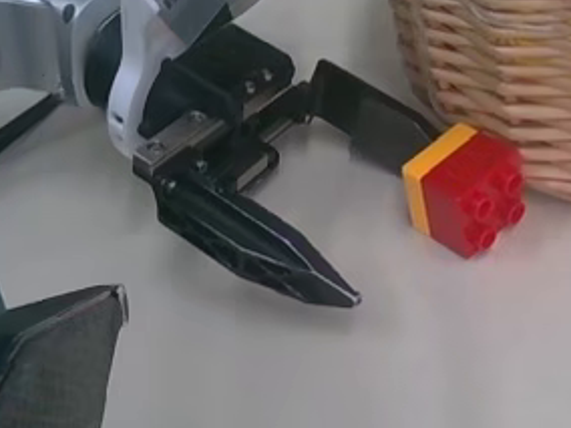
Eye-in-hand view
depth of the point at <258, 99>
A rough figure will do. -> Approximately 30 centimeters
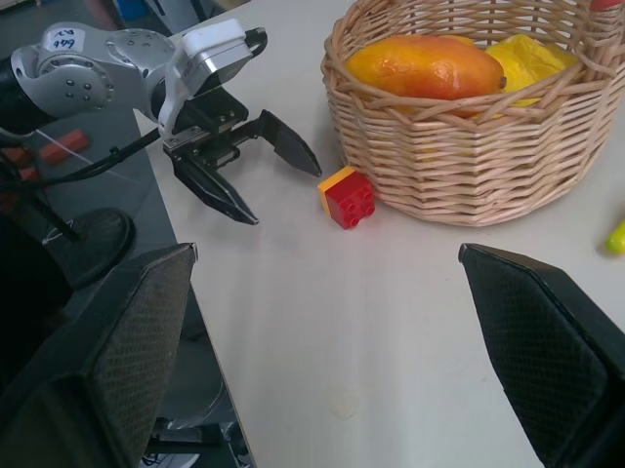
depth of the point at <488, 333>
A rough figure will do. -> Approximately 9 centimeters
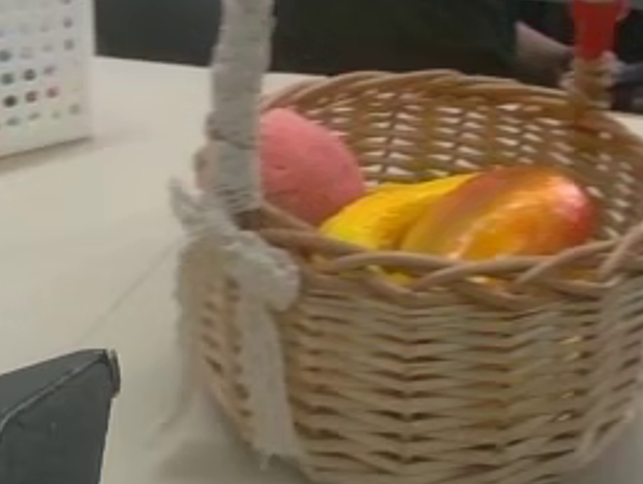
depth of the point at <428, 433>
A rough figure will do. -> Approximately 31 centimeters
